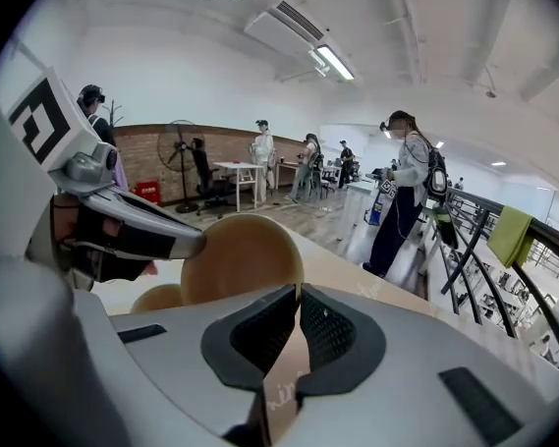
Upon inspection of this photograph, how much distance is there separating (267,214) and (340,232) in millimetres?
1153

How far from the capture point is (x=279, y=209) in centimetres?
259.4

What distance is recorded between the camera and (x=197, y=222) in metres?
1.988

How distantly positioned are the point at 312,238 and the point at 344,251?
42.6 cm

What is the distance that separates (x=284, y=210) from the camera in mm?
2590

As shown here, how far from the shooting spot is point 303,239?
0.454m

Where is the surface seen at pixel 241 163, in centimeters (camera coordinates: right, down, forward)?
(-70.4, -106.2, 251.6)

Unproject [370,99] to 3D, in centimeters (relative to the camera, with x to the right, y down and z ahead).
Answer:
(218.5, -307.6, 252.2)

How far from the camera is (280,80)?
2.449 m

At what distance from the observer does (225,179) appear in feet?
6.729

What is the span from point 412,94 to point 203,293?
14.716 feet

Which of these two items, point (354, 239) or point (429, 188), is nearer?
point (429, 188)

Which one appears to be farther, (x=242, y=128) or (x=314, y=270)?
(x=242, y=128)

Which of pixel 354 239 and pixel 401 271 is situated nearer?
pixel 401 271

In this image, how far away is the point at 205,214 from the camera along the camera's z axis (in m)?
2.212

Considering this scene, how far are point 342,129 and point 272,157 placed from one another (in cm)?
371.7

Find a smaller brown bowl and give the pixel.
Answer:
(158, 300)

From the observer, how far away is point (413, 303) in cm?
22.5
